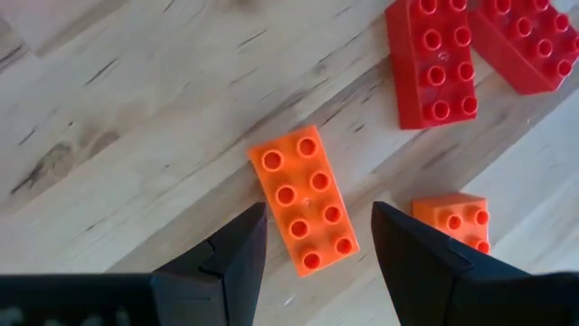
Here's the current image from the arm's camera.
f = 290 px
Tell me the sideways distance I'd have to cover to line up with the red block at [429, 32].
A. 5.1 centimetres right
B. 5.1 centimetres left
A
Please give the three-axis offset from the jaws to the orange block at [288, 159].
1.3 centimetres left, 1.2 centimetres up and 2.5 centimetres forward.
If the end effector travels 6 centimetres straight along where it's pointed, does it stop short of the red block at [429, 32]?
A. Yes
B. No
B
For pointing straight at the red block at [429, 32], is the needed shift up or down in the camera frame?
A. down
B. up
B
